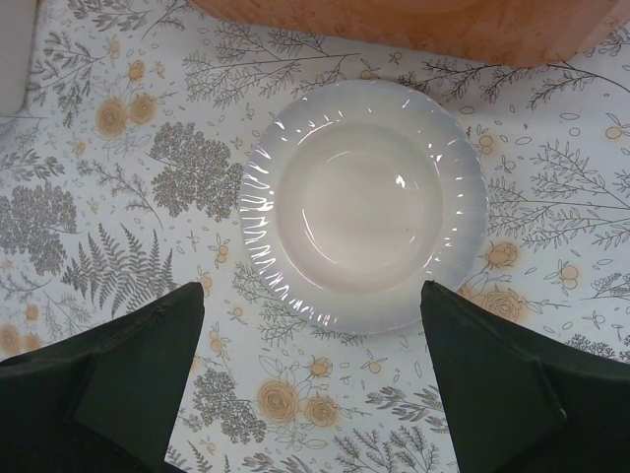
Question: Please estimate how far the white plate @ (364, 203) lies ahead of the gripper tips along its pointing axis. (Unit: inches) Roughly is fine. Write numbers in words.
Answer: Five inches

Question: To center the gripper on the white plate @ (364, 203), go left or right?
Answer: Right

